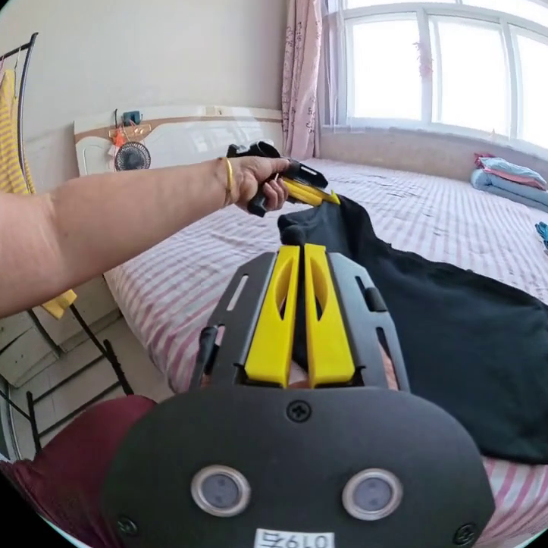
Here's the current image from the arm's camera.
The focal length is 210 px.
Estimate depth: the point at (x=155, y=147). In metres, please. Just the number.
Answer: 1.64
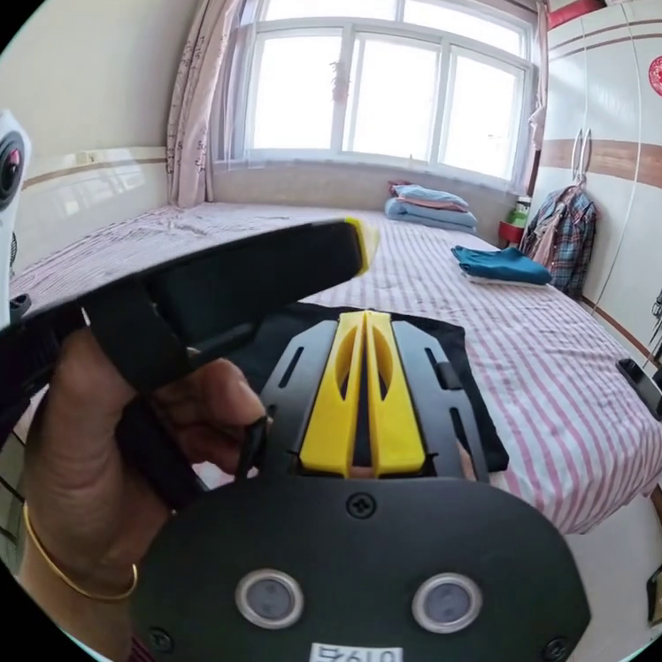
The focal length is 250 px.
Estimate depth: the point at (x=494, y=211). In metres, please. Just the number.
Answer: 2.40
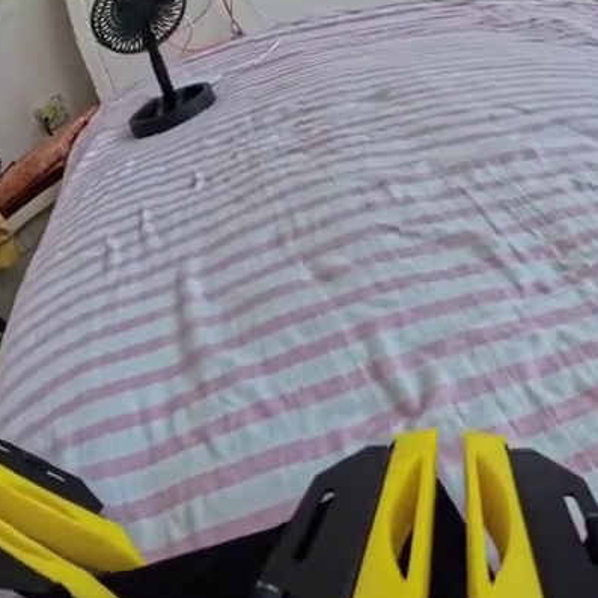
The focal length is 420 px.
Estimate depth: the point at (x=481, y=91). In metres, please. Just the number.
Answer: 0.78
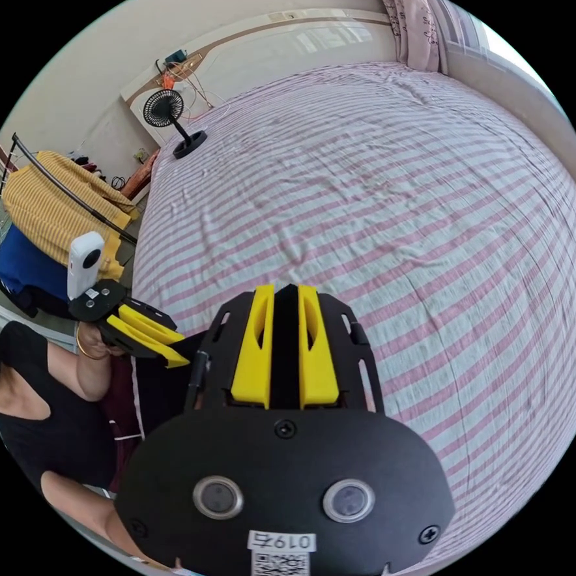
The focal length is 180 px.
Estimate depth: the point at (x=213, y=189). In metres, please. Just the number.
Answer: 0.53
